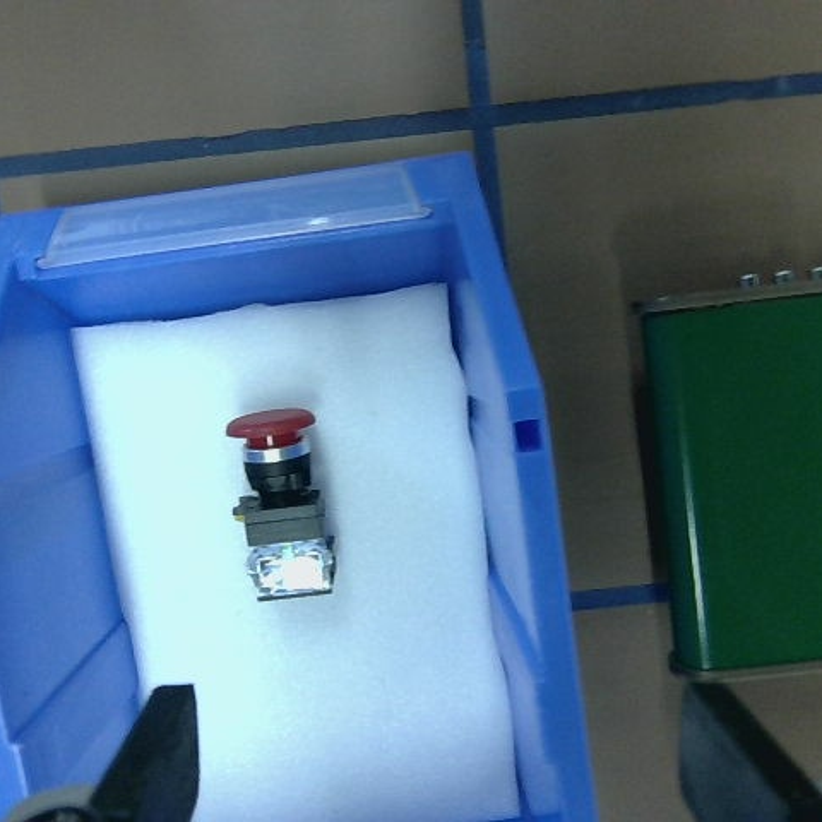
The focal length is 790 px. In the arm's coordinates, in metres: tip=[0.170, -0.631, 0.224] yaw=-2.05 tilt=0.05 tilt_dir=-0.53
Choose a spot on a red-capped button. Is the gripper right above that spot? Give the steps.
Red-capped button: pixel (268, 428)
Where the gripper would land: (414, 512)
Gap right in the image ≈ -0.061 m
Gap up in the image ≈ 0.043 m
Image right, in the arm's axes = (cos(yaw), sin(yaw)) = (cos(-2.05), sin(-2.05)) = (-0.461, -0.887)
Image up, in the arm's axes = (-sin(yaw), cos(yaw)) = (0.887, -0.461)
Move = gap right × image right + gap up × image up = -0.061 × (-0.461, -0.887) + 0.043 × (0.887, -0.461) = (0.066, 0.034) m
Target = tip + move = (0.170, -0.631) + (0.066, 0.034) = (0.236, -0.597) m
Distance to move = √(0.066² + 0.034²) = 0.074 m
Lined up (within 0.02 m)? 0.074 ≥ 0.02, so no
